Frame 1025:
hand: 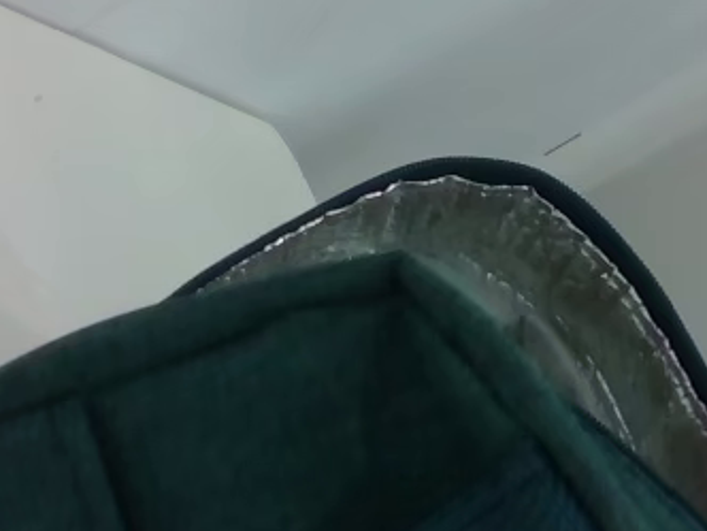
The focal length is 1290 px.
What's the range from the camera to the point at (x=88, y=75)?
61.1 centimeters
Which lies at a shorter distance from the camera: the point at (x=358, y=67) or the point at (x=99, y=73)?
the point at (x=99, y=73)
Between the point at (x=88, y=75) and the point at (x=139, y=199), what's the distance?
6.7 centimeters
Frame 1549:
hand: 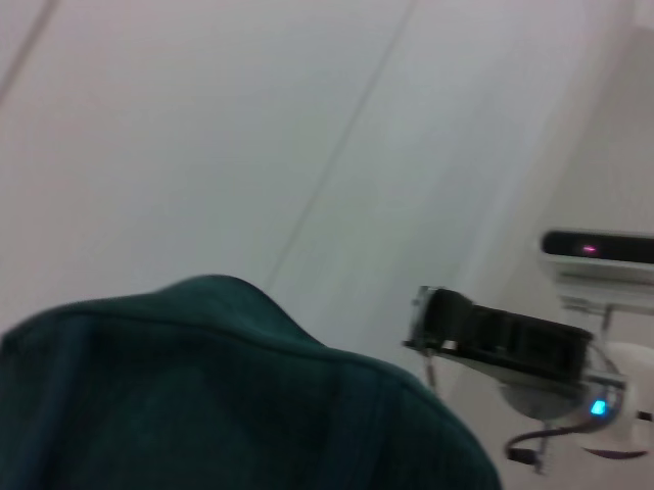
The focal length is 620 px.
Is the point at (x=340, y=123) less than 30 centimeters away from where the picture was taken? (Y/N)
N
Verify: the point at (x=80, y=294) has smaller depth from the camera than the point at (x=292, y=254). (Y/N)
Y
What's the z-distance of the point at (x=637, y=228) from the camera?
141.7 centimeters
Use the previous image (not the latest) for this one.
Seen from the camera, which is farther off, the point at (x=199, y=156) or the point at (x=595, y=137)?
the point at (x=595, y=137)
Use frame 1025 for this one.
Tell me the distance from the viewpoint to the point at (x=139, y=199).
59.1 centimeters
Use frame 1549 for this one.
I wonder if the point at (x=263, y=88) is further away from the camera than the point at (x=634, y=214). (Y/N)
N
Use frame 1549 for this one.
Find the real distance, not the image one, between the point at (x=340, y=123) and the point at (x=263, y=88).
13.9 centimeters
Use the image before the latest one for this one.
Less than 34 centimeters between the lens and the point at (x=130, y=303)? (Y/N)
N
